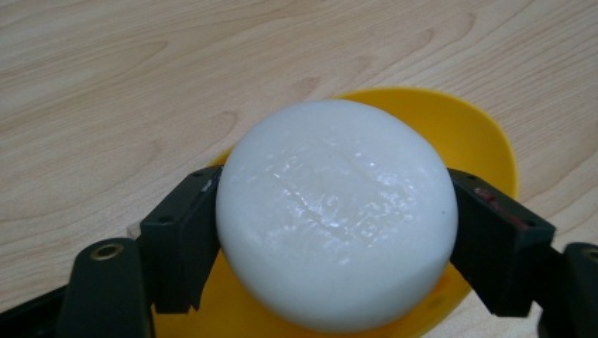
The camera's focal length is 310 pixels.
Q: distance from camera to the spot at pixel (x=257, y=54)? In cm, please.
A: 17.9 cm.
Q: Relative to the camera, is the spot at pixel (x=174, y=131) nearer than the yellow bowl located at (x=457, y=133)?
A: No.
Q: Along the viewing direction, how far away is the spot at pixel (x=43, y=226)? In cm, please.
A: 14.0 cm.
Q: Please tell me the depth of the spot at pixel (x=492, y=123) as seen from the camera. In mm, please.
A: 105 mm.
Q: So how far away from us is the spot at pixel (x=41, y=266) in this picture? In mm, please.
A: 134 mm.
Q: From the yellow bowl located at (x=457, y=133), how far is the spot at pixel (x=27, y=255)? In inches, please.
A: 7.4 in.
